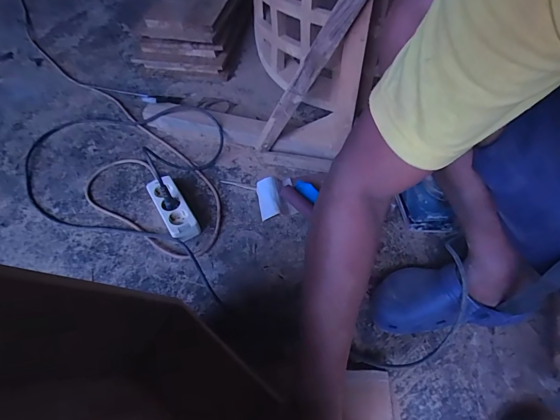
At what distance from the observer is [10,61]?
43.86 inches

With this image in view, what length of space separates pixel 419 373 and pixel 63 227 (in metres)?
0.733

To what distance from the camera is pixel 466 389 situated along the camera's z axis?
1.719 feet

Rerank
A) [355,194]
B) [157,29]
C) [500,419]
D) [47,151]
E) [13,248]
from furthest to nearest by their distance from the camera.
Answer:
[157,29] → [47,151] → [13,248] → [500,419] → [355,194]

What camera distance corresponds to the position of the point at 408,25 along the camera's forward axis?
0.361 meters

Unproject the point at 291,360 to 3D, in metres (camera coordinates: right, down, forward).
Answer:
(0.018, 0.229, 0.520)

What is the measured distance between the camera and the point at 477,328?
57.2cm

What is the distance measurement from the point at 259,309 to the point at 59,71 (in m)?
0.950

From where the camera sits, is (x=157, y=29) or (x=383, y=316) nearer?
(x=383, y=316)

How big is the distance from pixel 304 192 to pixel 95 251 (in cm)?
43.8

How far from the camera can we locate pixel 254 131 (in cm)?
81.5

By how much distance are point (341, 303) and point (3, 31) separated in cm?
150.5

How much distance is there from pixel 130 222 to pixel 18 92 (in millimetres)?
601

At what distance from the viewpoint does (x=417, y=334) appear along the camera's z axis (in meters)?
0.572

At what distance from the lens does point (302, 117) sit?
0.911 meters

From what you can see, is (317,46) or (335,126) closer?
(317,46)

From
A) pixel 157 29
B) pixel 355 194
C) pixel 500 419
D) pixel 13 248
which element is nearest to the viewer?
pixel 355 194

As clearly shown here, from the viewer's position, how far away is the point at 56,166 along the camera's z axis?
831 millimetres

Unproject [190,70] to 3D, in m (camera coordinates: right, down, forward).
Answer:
(-0.250, -0.391, 1.002)

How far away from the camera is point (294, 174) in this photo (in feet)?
2.603

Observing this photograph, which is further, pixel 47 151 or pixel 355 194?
pixel 47 151

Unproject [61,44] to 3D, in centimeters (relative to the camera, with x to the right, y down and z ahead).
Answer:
(-70.0, -52.9, 116.0)

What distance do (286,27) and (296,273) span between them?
18.93 inches
